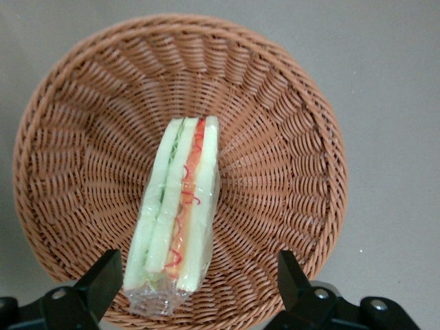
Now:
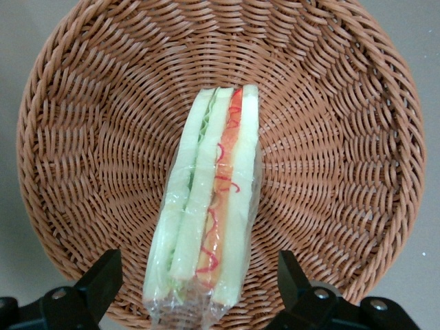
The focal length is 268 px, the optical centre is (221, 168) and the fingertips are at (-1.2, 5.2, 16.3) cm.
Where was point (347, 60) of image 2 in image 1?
[287, 98]
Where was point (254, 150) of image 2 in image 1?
[212, 171]
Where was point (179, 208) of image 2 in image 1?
[152, 218]
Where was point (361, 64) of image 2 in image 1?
[297, 102]
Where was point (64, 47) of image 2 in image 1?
[56, 86]
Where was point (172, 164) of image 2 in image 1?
[147, 181]
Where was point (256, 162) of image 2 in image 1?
[214, 180]
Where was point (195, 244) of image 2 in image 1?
[164, 246]
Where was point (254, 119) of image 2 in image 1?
[213, 145]
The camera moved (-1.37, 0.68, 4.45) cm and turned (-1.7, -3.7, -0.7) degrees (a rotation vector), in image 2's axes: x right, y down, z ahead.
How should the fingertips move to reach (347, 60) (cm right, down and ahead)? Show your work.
Match in image 1: (287, 98)
Lens distortion: small
Corrected for the turn = (287, 98) rotated by (1.7, 3.7, 0.7) degrees = (307, 89)
Disparity in x = 307 - 347 = -40 px
Pixels from centre = 307 - 221 = 86 px
Depth = (focal length · move right - pixels from centre · move ahead) / disparity = (268 · (-1.37) - 86 · 4.45) / (-40) = (-367.16 - 382.7) / (-40) = -749.86 / (-40) = 18.7 cm
Right of the camera = (x - centre x) · depth / focal length = (347 - 221) · 18.7 / 268 = 8.8 cm
Down from the camera = (y - centre y) · depth / focal length = (60 - 168) · 18.7 / 268 = -7.5 cm
Offset = (right, down, depth) - fingertips = (8.8, -7.5, 18.7) - (-1.2, 5.2, 16.3) = (10.0, -12.7, 2.4) cm
If I closed now, would that point be between the fingertips? no
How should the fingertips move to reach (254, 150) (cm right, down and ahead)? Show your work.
Match in image 1: (212, 171)
Lens distortion: small
Corrected for the turn = (212, 171) rotated by (1.7, 3.7, 0.7) degrees = (229, 163)
Disparity in x = 229 - 254 = -25 px
Pixels from centre = 229 - 221 = 8 px
Depth = (focal length · move right - pixels from centre · move ahead) / disparity = (268 · (-1.37) - 8 · 4.45) / (-25) = (-367.16 - 35.6) / (-25) = -402.76 / (-25) = 16.1 cm
Right of the camera = (x - centre x) · depth / focal length = (254 - 221) · 16.1 / 268 = 2.0 cm
Down from the camera = (y - centre y) · depth / focal length = (150 - 168) · 16.1 / 268 = -1.1 cm
Offset = (right, down, depth) - fingertips = (2.0, -1.1, 16.1) - (-1.2, 5.2, 16.3) = (3.2, -6.3, -0.2) cm
If I closed now, would that point be between the fingertips? no
